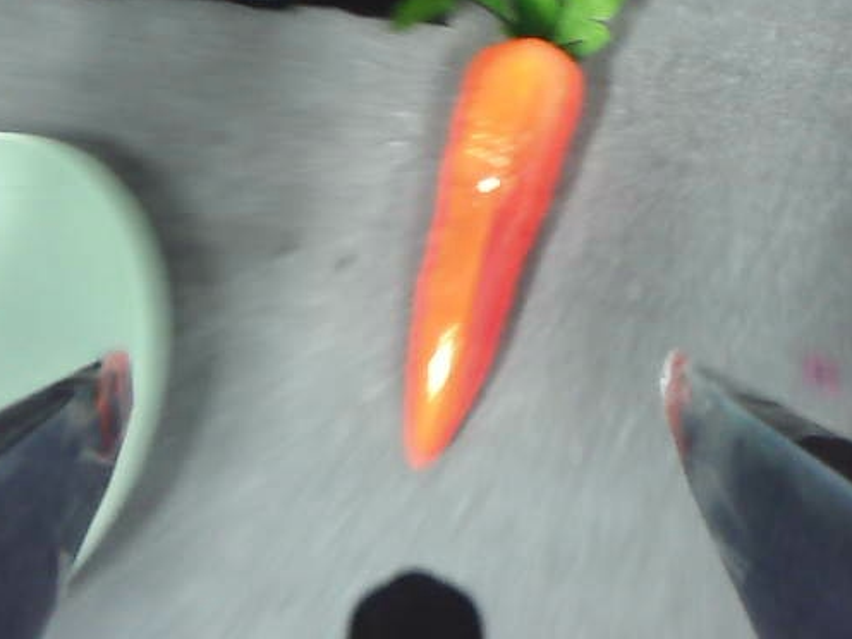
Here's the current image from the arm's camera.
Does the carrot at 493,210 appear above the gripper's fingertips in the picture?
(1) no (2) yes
2
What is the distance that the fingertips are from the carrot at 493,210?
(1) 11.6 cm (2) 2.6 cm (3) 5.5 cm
1
